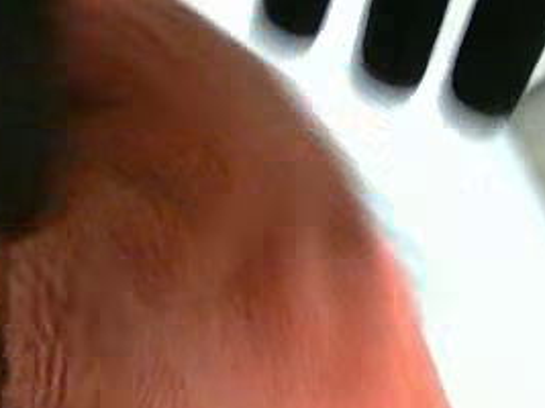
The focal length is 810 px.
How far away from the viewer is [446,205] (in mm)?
581

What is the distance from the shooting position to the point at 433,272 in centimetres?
48.4

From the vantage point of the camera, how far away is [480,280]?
21.50 inches

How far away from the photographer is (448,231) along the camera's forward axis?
1.813 feet

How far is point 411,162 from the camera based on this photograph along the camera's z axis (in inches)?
22.41
